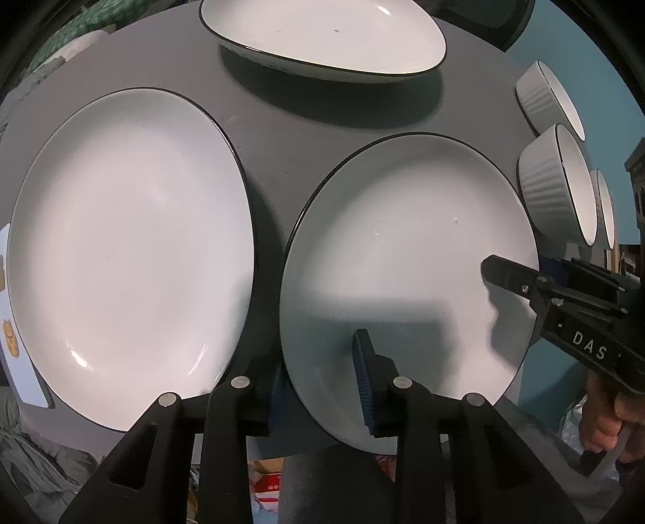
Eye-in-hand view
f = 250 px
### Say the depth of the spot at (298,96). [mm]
120 mm

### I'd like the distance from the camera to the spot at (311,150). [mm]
124 mm

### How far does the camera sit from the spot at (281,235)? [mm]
123 mm

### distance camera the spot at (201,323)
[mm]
109 mm

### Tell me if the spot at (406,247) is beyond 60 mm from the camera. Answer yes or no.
yes

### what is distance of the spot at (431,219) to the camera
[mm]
124 mm

